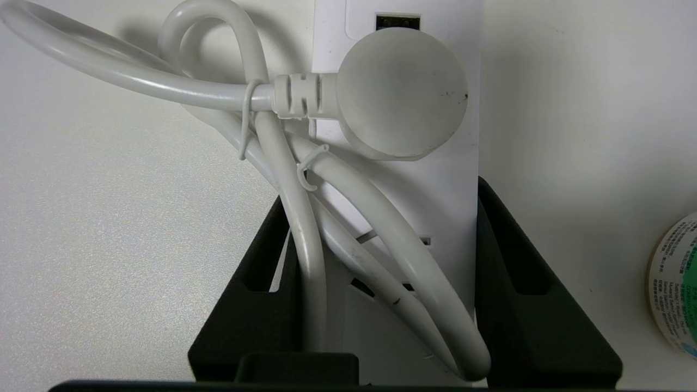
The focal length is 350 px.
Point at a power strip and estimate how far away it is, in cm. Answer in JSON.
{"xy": [436, 179], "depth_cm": 10.6}
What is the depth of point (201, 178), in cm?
12.8
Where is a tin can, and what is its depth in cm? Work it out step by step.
Pixel: (675, 283)
Edge pixels: (671, 226), (671, 345)
Size in pixels = 345 - 226 = 119 px
Physical size: about 4.5 cm
Distance = focal length * physical size / size in pixels = 350 * 4.5 / 119 = 13.2 cm
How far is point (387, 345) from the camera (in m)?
0.10
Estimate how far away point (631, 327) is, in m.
0.14
